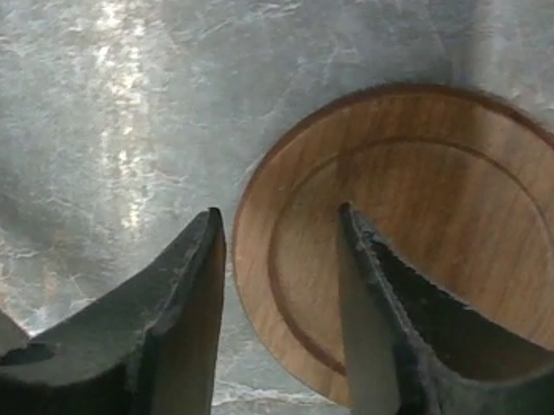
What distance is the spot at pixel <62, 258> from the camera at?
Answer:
Approximately 0.19 metres.
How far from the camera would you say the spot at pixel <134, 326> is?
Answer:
Approximately 0.09 metres.
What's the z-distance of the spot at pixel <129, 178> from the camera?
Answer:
Approximately 0.18 metres.
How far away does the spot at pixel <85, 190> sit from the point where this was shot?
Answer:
Approximately 0.18 metres.
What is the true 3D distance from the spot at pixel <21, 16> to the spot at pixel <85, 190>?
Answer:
Approximately 0.05 metres.
